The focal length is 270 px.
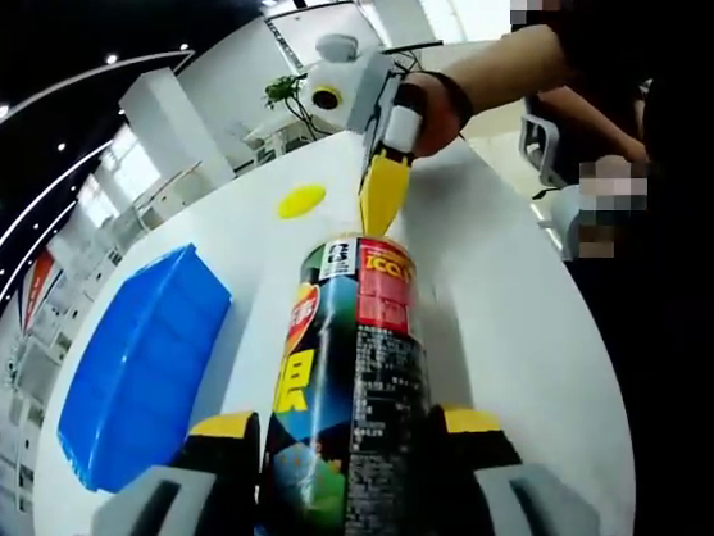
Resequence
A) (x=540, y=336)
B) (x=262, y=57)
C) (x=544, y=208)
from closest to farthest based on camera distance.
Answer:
(x=540, y=336) < (x=544, y=208) < (x=262, y=57)

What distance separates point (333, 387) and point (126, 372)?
15.8cm

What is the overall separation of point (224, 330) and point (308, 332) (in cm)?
16.8

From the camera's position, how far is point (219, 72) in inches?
118.42

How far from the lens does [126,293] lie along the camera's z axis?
9.85 inches

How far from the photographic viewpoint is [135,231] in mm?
1940

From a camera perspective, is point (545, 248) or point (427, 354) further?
point (545, 248)

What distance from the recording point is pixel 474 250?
0.638ft

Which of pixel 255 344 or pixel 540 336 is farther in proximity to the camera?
pixel 255 344

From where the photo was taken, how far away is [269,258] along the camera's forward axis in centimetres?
28.7

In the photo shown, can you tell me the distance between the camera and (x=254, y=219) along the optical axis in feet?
1.26

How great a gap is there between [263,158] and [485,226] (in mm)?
2272

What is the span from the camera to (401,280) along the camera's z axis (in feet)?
0.41

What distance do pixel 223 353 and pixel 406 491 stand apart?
19.8 cm

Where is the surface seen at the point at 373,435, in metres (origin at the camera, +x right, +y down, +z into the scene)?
(0.006, 0.050, 0.070)

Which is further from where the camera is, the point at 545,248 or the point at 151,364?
the point at 545,248

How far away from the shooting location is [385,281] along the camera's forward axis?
11.9 centimetres

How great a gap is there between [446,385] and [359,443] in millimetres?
82

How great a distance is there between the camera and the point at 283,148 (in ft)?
6.80

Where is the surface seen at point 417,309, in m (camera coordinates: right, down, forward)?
(0.028, 0.019, 0.123)

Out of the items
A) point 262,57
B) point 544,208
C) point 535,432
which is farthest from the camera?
point 262,57

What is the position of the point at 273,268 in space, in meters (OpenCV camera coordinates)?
(-0.086, 0.000, 0.270)

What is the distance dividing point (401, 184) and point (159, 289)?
7.89 inches
